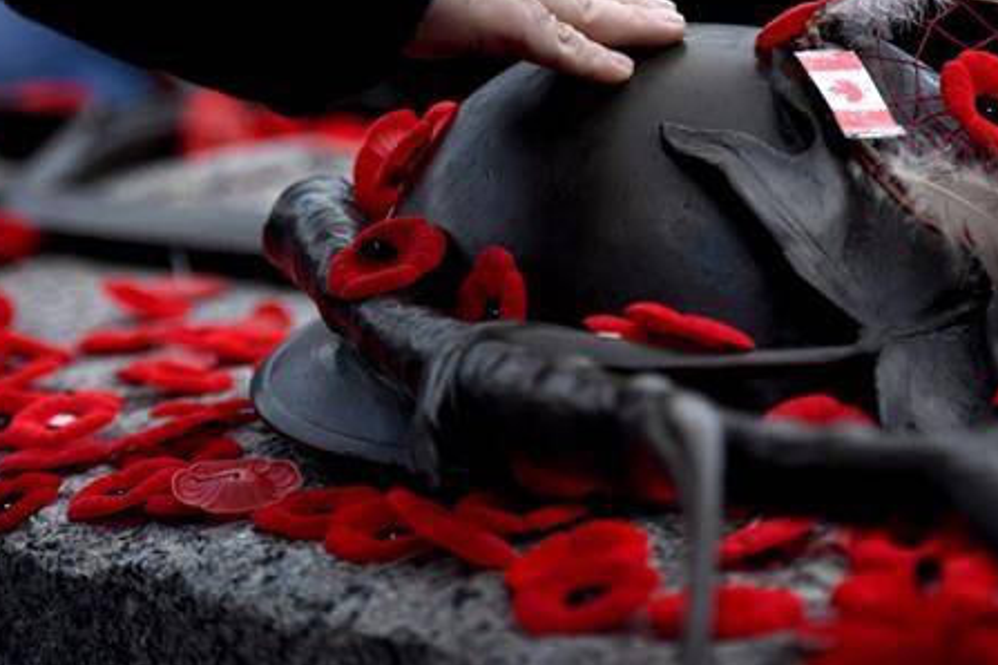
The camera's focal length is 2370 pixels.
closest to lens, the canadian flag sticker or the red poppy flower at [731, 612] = the red poppy flower
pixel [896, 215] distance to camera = 835 millimeters
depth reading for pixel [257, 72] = 841 millimeters
